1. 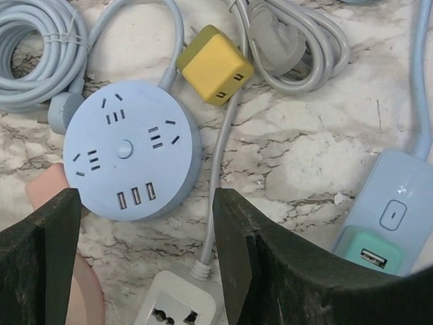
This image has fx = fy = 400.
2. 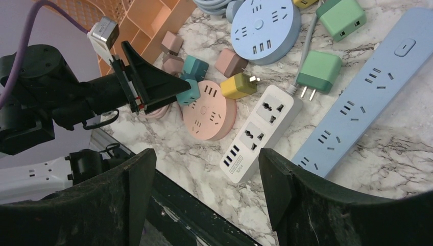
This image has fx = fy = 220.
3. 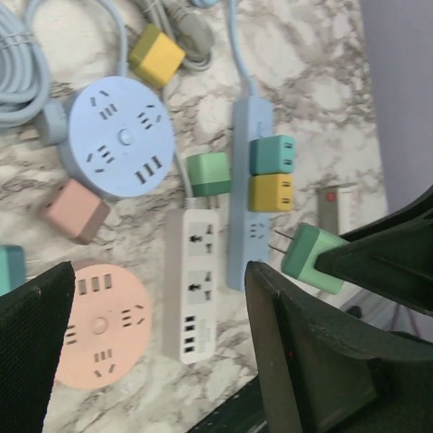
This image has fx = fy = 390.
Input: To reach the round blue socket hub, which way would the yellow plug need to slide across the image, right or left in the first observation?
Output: left
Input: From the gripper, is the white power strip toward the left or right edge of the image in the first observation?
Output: right
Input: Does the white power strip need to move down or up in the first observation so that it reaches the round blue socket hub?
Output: up
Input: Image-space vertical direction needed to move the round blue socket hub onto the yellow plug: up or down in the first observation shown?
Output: up
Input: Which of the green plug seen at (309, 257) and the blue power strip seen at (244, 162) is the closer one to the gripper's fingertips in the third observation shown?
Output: the green plug
